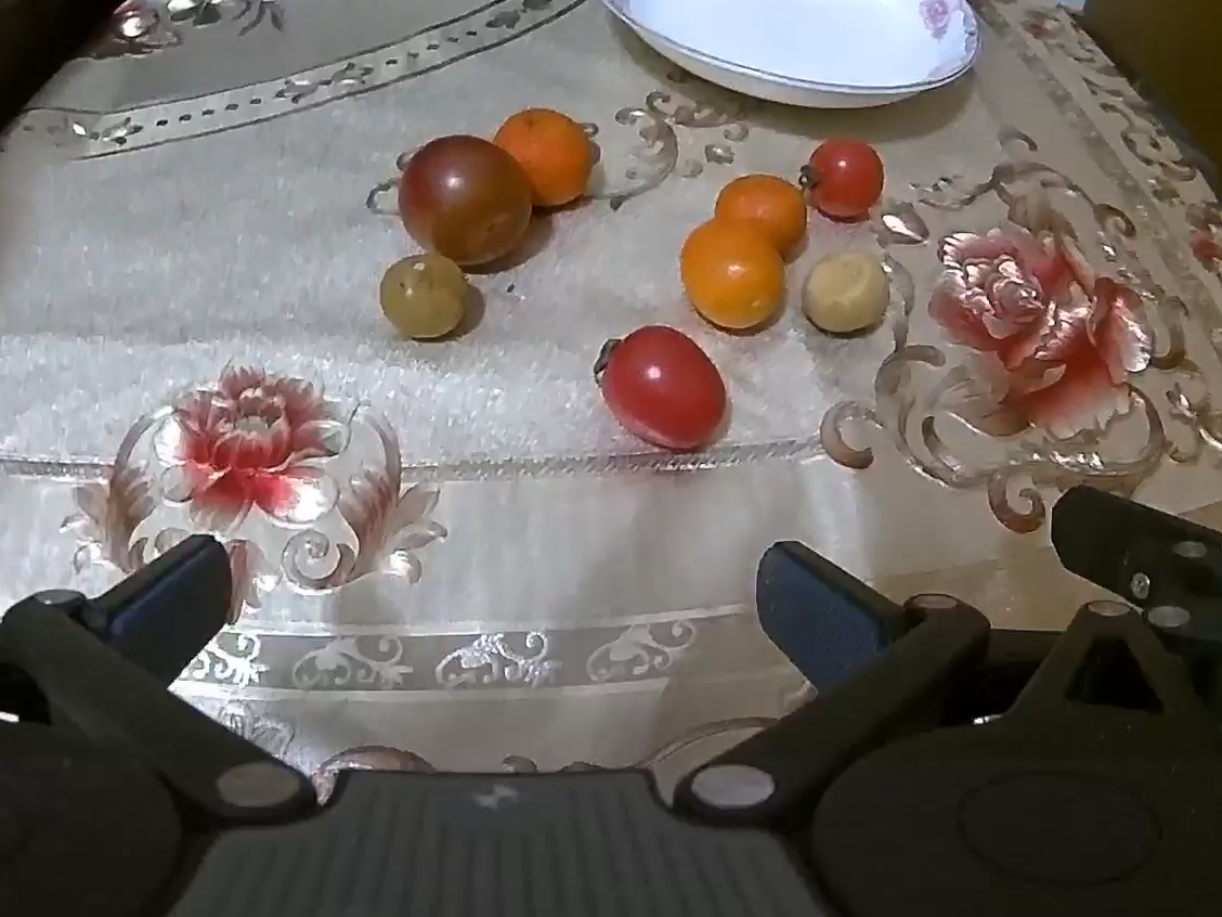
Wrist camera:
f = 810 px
(1) Need to know the nearer one: the plate or the small tan-brown round fruit at pixel (844,297).
Solution: the small tan-brown round fruit
(2) I need the width of the cherry tomato at pixel (658,380). Use cm.
Solution: around 3.6 cm
(3) If I'm looking through this camera, how far away is the cherry tomato at pixel (658,380) in cm?
Solution: around 20.6 cm
(4) Judging by the image, how wide do you think the dark tomato at pixel (465,199) is in cm?
Solution: around 4.2 cm
